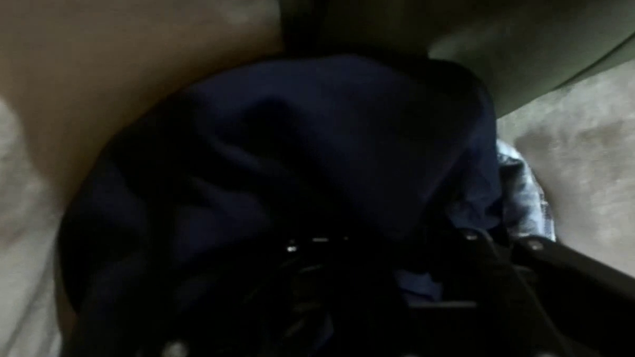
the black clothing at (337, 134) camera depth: 0.13 m
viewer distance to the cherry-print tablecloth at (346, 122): not visible
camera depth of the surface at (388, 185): 0.13 m
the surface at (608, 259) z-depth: 0.20 m
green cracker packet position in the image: no green cracker packet in this image
